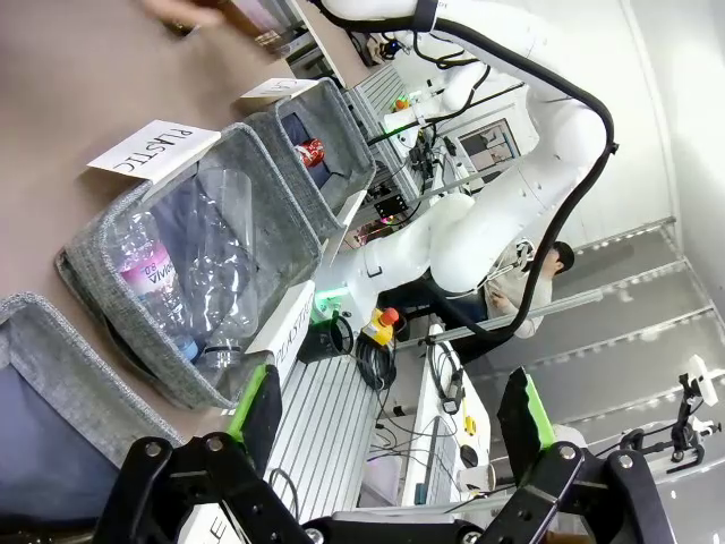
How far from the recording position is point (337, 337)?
33.43 inches

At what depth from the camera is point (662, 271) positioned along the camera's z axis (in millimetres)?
2868

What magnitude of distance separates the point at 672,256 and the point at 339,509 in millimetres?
3574

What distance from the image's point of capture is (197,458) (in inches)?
3.60

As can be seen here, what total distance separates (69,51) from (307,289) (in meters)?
0.447

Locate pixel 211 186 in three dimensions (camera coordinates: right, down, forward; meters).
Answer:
(-0.205, -0.124, 0.520)

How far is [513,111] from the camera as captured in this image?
2543 mm

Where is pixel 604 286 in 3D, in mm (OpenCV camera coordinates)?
(2083, 68, 3122)

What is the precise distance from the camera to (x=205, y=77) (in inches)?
22.92

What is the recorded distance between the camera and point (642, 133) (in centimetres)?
271.2

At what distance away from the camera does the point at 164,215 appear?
452 millimetres

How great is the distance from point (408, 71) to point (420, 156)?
0.958 m

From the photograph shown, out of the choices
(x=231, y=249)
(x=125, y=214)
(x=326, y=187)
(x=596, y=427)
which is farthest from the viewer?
(x=596, y=427)

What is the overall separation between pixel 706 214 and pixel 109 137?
11.648ft

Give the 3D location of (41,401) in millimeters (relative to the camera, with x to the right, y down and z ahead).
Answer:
(-281, 108, 267)

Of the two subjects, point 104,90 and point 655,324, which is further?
point 655,324

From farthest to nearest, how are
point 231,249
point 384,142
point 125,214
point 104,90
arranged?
point 384,142 → point 231,249 → point 104,90 → point 125,214

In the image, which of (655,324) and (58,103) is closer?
(58,103)

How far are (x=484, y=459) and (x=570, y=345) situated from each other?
6.683ft

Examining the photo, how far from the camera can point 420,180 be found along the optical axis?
2.076m

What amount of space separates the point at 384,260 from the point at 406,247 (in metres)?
0.052

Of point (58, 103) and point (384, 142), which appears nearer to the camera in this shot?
point (58, 103)

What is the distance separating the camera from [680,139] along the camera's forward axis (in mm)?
2388
